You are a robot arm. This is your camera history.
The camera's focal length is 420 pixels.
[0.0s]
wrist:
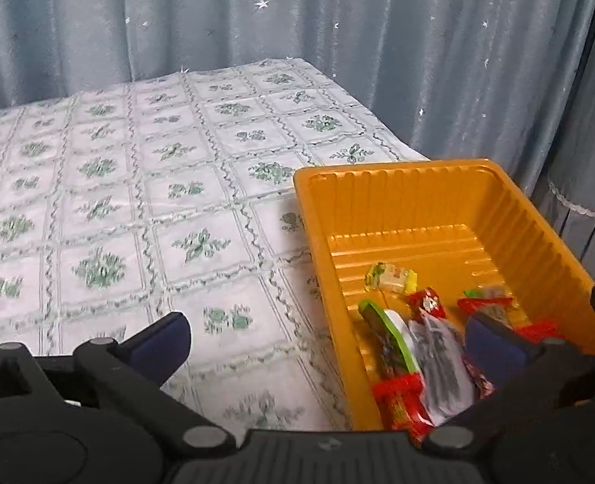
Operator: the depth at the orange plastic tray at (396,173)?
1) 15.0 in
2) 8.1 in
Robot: 1
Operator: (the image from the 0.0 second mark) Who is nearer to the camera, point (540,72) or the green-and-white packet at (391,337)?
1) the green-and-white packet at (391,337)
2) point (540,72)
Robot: 1
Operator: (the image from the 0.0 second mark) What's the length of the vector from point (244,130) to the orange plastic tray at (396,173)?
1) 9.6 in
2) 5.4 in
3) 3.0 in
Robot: 1
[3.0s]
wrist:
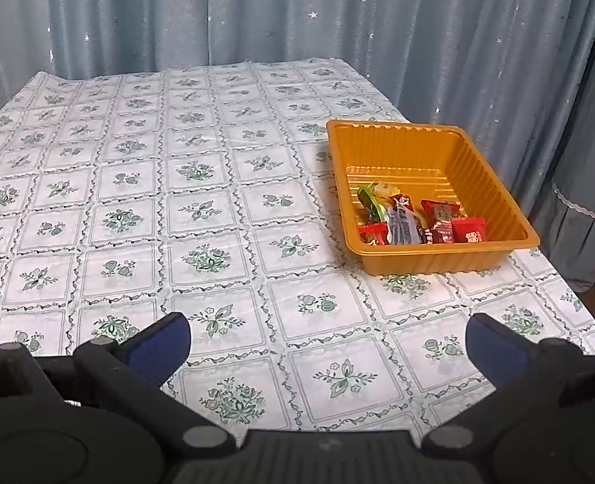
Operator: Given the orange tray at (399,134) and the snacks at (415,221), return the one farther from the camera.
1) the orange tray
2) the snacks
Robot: 1
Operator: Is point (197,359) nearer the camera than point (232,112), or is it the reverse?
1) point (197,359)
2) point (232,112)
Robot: 1
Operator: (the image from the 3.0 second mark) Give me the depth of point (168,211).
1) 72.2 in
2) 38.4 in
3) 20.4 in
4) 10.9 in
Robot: 3
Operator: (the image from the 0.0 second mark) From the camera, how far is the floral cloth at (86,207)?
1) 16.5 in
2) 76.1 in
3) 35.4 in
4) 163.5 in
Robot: 1
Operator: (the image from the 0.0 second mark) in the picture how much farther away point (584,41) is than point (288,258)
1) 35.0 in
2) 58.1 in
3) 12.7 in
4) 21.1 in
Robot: 4
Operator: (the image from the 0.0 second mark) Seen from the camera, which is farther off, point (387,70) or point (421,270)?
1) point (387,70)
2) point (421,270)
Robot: 1
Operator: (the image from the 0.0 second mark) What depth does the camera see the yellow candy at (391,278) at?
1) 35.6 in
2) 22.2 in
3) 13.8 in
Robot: 3
